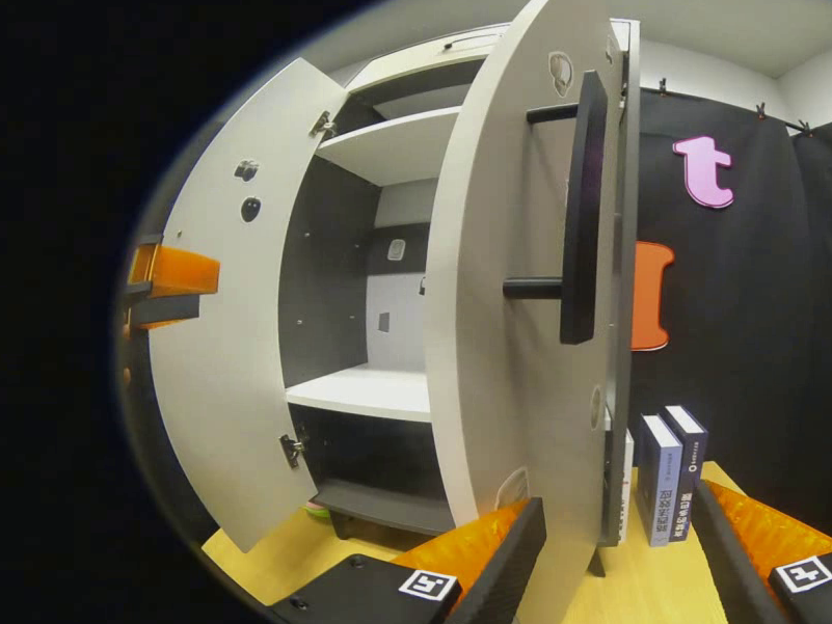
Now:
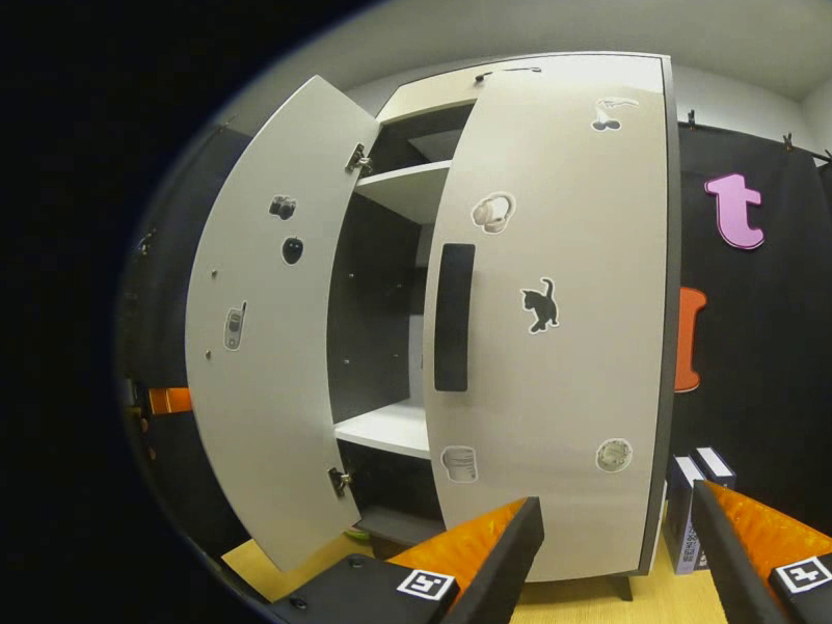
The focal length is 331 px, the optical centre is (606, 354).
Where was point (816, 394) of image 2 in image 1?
[789, 355]
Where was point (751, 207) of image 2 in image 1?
[720, 168]
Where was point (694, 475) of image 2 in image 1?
[665, 436]
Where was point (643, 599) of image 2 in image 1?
[617, 575]
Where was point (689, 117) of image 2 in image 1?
[659, 85]
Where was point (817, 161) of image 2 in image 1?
[791, 130]
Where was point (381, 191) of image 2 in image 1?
[342, 153]
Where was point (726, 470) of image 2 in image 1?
[697, 428]
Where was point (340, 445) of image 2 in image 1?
[291, 410]
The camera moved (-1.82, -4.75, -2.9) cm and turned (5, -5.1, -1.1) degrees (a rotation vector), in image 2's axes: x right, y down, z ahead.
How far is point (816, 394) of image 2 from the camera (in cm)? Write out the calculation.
Match in image 1: (789, 355)
Lens distortion: too large to triangulate
Depth by eye ≈ 89.5 cm
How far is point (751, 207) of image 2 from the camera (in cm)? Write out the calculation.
Match in image 1: (720, 168)
Lens distortion: too large to triangulate
Depth by eye ≈ 90.1 cm
